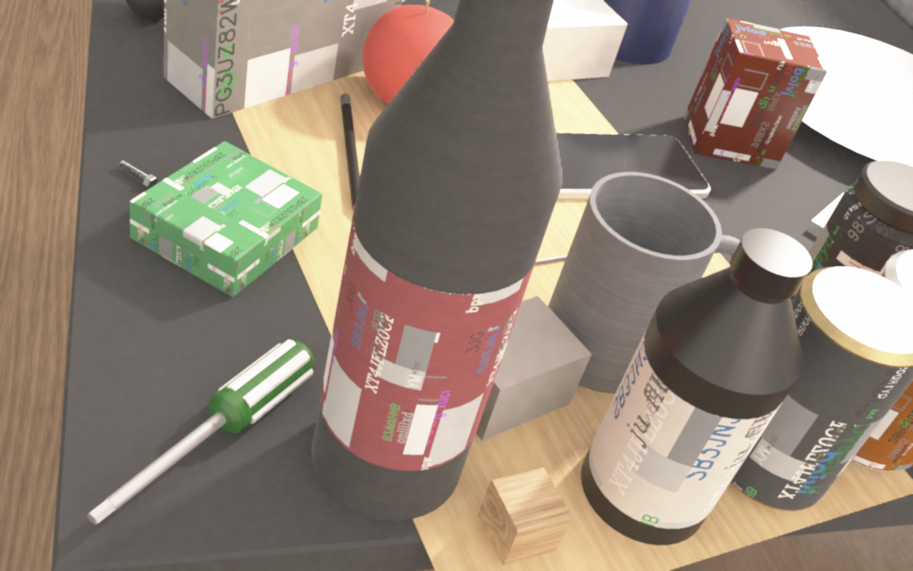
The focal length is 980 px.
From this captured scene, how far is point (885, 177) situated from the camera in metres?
0.597

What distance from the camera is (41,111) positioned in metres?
2.051

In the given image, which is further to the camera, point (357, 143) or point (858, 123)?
point (858, 123)

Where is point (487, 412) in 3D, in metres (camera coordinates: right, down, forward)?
(0.016, 0.065, 0.503)

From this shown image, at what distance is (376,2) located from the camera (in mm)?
723

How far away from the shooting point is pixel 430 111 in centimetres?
33.8

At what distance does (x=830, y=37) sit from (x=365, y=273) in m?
0.729

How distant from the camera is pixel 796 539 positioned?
126.1 centimetres

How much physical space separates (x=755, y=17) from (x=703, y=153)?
0.974ft

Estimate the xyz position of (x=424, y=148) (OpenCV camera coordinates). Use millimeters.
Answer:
(-11, -48, 341)

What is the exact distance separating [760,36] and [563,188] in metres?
0.203

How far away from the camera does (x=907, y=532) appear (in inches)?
42.39

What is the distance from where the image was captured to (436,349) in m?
0.389

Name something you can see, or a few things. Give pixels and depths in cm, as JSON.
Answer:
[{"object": "mug", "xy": [626, 274], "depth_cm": 50.4}]

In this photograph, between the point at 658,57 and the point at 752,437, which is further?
the point at 658,57

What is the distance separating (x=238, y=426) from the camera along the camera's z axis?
47.5cm

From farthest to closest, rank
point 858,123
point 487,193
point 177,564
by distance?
point 858,123
point 177,564
point 487,193

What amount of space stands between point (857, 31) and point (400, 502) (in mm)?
804
